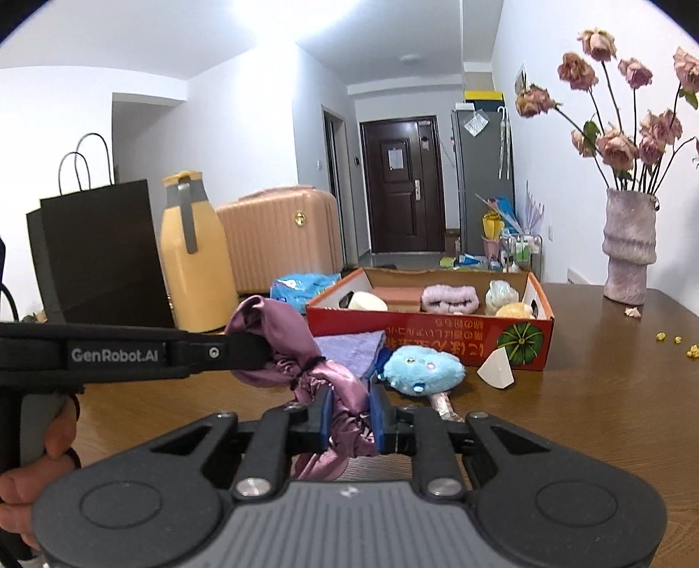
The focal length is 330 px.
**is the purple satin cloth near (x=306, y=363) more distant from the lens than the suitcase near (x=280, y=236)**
no

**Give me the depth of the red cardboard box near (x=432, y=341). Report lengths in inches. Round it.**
15 inches

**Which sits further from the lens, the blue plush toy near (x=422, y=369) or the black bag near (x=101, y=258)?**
the black bag

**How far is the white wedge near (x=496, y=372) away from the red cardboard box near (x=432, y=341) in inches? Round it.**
4 inches

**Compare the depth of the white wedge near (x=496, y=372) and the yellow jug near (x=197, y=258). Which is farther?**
the yellow jug

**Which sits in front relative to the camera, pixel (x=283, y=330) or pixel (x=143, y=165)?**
pixel (x=283, y=330)

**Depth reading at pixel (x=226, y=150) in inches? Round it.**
110 inches

